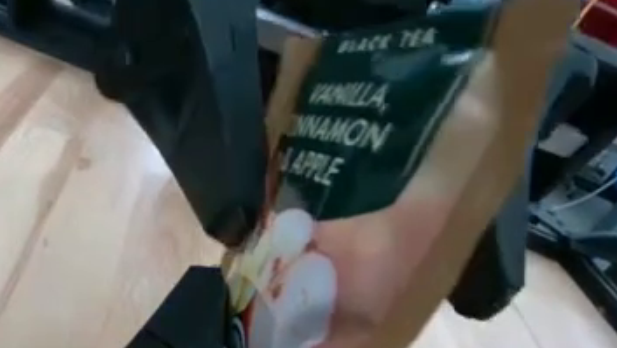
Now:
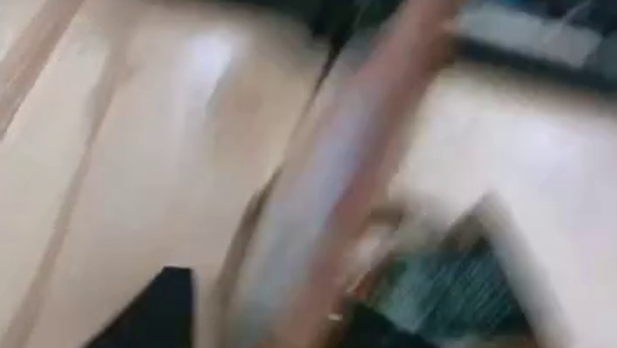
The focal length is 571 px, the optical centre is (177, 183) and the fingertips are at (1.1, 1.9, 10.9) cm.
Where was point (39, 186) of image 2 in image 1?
out of view
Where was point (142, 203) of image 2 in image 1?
[81, 295]
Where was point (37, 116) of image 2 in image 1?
out of view
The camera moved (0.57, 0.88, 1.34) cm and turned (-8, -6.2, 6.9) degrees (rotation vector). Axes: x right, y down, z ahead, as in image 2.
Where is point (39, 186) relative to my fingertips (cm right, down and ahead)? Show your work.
Match in image 1: out of view, so can't triangulate
Estimated depth ≈ 27.3 cm
Right of the camera = (x - centre x) * depth / focal length = (39 - 177) * 27.3 / 571 = -6.6 cm
Down from the camera = (y - centre y) * depth / focal length = (186 - 183) * 27.3 / 571 = 0.1 cm
From the fingertips = (right, down, depth) - fingertips = (-6.6, 0.1, 27.3) - (1.1, 1.9, 10.9) = (-7.7, -1.8, 16.4) cm
Would the fingertips close on that exact spot? no
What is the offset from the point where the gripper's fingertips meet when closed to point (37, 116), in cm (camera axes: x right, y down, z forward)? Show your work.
Match in image 1: out of view, so can't triangulate
Estimated depth ≈ 31.7 cm
Right of the camera = (x - centre x) * depth / focal length = (37 - 177) * 31.7 / 571 = -7.8 cm
Down from the camera = (y - centre y) * depth / focal length = (116 - 183) * 31.7 / 571 = -3.7 cm
From the fingertips = (right, down, depth) - fingertips = (-7.8, -3.7, 31.7) - (1.1, 1.9, 10.9) = (-8.9, -5.6, 20.8) cm
Would the fingertips close on that exact spot? no
